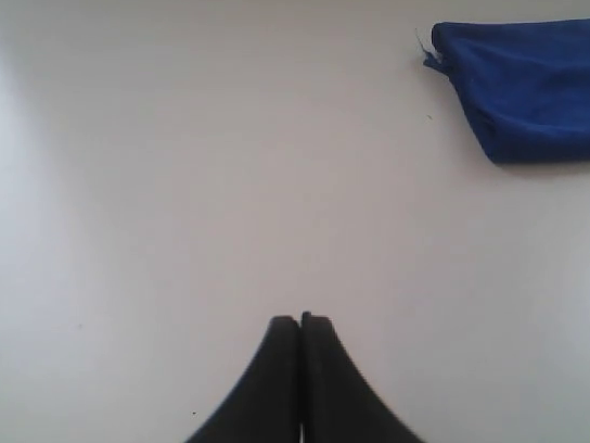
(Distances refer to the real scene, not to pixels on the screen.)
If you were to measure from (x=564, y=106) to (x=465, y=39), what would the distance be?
0.367 feet

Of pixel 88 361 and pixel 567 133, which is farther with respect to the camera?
pixel 567 133

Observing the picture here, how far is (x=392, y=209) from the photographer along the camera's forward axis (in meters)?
0.326

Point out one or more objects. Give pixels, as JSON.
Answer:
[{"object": "short loose thread", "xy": [427, 58]}]

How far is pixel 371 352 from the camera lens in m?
0.255

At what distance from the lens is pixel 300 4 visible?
56.5 cm

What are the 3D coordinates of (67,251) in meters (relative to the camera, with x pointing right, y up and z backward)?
(-0.133, -0.017, -0.314)

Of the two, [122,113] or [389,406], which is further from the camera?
[122,113]

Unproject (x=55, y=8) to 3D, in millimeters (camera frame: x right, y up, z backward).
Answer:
(-266, 237, -593)

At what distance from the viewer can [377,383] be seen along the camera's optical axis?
243mm

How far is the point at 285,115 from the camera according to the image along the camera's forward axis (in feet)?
1.343

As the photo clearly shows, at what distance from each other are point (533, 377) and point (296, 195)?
16.7 cm

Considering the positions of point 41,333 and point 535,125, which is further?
point 535,125

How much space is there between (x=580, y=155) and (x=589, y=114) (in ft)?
0.146

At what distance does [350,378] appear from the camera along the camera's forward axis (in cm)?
8.9

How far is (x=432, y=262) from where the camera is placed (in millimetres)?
294

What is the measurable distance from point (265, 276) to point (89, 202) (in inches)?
5.33

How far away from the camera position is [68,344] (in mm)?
267
